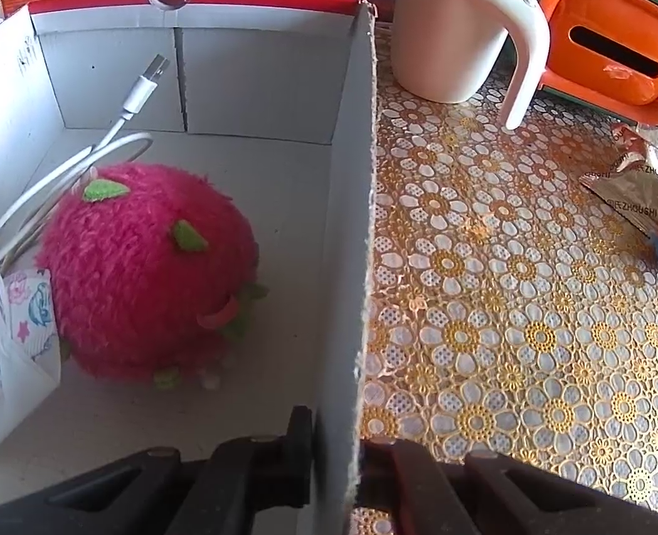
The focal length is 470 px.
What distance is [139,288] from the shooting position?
0.153 meters

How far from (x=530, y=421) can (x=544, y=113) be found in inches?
11.59

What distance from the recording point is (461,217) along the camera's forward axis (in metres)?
0.289

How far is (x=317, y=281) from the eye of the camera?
0.243 meters

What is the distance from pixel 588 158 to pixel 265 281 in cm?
30.0

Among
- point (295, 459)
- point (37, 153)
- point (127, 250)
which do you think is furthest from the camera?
point (37, 153)

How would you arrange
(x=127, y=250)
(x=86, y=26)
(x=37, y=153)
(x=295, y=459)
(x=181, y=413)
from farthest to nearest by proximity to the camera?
1. (x=37, y=153)
2. (x=86, y=26)
3. (x=181, y=413)
4. (x=127, y=250)
5. (x=295, y=459)

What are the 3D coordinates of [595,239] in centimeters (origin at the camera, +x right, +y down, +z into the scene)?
(19.1, -2.4, 29.7)

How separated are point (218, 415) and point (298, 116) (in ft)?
0.615

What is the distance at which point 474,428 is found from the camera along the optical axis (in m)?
0.211

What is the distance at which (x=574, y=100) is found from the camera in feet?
1.239

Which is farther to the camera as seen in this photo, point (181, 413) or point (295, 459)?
point (181, 413)

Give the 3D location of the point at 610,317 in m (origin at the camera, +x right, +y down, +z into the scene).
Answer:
(0.179, 0.028, 0.259)

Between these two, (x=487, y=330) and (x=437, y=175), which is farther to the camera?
(x=437, y=175)

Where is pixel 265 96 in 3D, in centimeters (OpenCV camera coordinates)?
(-3.9, -10.6, 27.6)

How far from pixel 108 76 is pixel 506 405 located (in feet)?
1.004

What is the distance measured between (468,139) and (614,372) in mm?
199

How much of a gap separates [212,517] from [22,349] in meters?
0.141

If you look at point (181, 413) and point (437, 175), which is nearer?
point (181, 413)

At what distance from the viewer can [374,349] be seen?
0.758 feet

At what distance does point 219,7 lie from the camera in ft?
0.734

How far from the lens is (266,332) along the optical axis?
0.224 meters

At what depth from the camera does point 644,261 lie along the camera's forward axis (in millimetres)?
293
